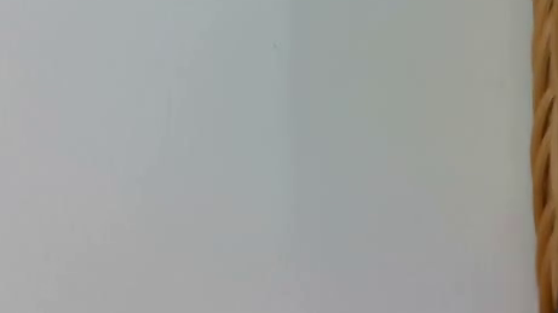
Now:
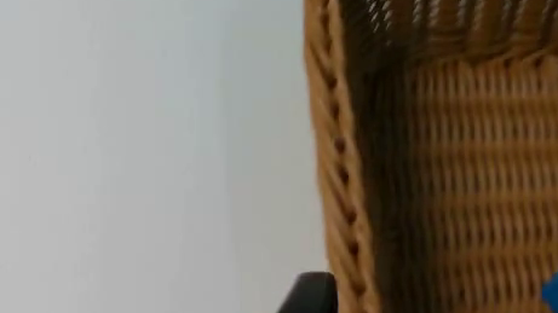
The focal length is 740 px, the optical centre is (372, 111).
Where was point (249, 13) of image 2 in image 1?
out of view
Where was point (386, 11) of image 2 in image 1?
out of view
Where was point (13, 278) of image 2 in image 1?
out of view
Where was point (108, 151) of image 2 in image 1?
out of view
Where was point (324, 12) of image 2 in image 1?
out of view
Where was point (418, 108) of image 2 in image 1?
out of view
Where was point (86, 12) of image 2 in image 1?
out of view
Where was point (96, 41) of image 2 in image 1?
out of view
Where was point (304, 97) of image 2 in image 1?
out of view
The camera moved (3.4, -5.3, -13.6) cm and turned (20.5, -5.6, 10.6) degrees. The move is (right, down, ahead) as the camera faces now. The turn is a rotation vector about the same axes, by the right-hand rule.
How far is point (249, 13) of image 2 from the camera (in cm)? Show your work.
Match in image 1: out of view, so can't triangulate
Depth by eye ≈ 36.7 cm
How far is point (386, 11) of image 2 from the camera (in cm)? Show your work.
Match in image 1: out of view, so can't triangulate
Depth by eye ≈ 34.6 cm
